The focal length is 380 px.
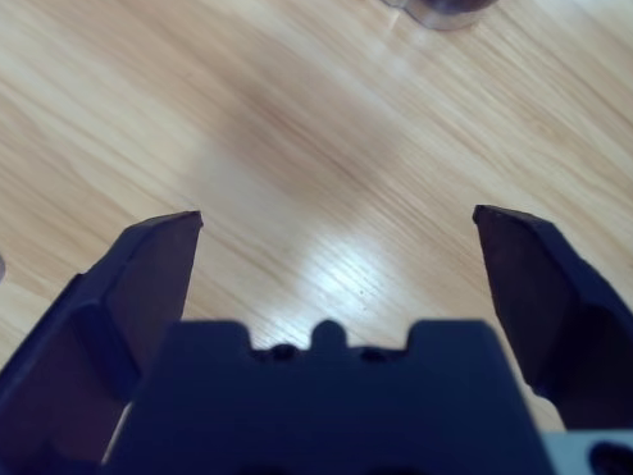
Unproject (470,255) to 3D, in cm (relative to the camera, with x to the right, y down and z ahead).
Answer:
(10.6, 1.2, 25.8)

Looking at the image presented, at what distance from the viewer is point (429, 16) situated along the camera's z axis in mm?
230

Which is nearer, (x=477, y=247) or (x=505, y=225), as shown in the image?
(x=505, y=225)

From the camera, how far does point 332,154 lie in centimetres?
24.7

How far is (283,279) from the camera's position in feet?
0.83

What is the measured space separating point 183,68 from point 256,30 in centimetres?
5.1

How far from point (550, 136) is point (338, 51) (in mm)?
154

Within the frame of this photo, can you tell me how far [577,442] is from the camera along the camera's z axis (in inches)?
1.79

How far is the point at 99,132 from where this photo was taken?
9.35 inches

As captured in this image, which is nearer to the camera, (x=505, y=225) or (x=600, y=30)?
(x=505, y=225)

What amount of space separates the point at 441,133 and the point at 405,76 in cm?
4.4

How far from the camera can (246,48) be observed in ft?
0.78

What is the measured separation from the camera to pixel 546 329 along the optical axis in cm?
8.2

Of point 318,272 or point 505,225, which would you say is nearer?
point 505,225

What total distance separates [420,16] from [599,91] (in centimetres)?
13.6

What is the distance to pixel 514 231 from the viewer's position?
99 millimetres

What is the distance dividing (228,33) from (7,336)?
0.24 meters

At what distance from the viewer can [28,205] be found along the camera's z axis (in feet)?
0.78

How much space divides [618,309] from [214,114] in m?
0.23

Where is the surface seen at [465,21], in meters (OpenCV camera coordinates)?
(0.093, -0.134, 0.231)

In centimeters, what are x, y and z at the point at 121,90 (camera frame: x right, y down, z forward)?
(-12.0, -9.1, 23.6)
